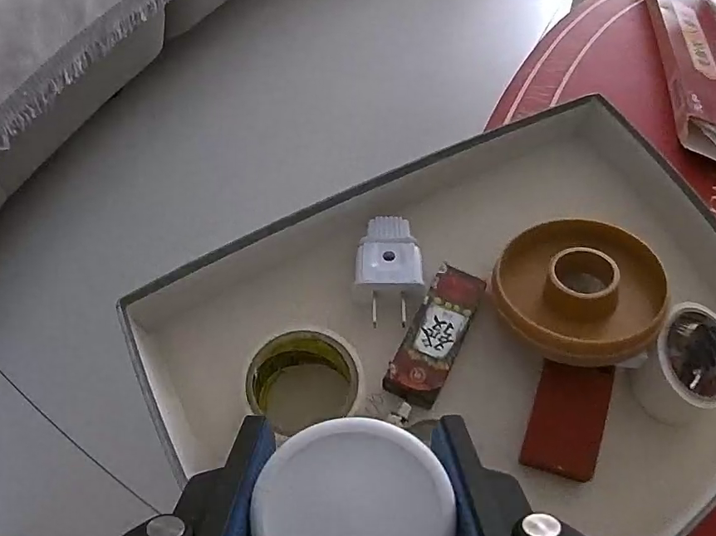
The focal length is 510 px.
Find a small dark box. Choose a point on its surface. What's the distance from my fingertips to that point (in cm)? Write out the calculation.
Where the fingertips would meet: at (350, 437), depth ≈ 13.1 cm
Small dark box: at (435, 338), depth ≈ 21.7 cm
Forward = object depth − fingertip depth = 21.7 − 13.1 = 8.6 cm
Right of the fingertips ≈ 3.6 cm
Down from the fingertips ≈ -2.0 cm
Straight-line distance = √(forward² + right² + down²) = √(8.6² + 3.6² + (-2.0)²) = 9.5 cm
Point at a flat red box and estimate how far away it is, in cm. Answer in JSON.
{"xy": [568, 421], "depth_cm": 20.0}
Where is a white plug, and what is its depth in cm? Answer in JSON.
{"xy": [388, 268], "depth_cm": 22.6}
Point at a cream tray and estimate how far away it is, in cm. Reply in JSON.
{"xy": [680, 201], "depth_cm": 23.8}
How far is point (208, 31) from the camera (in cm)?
102.8
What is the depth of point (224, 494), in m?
0.09
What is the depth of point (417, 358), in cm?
21.3
